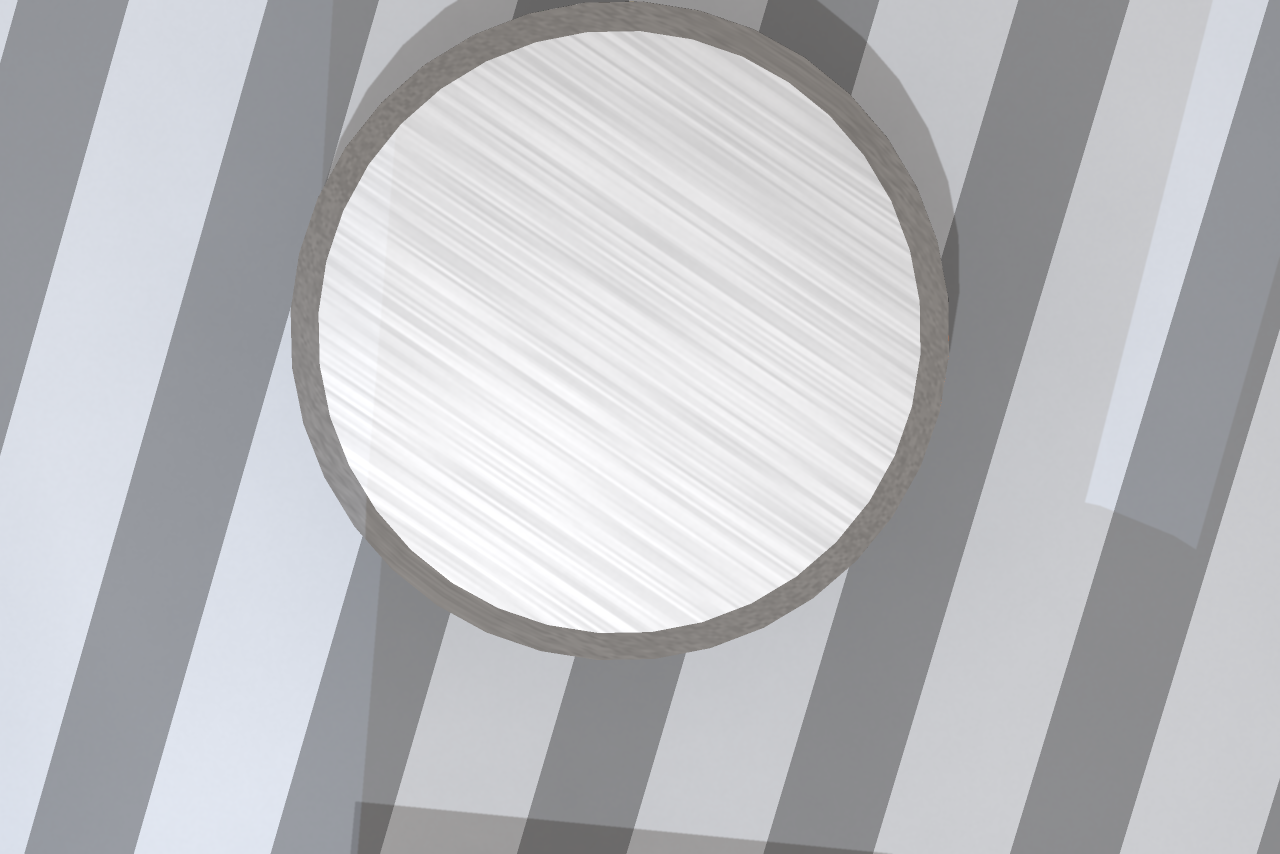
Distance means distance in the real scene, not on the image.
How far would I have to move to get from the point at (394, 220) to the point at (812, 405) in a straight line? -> 6 cm
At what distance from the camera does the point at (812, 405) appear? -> 42 cm
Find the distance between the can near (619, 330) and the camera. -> 42 cm
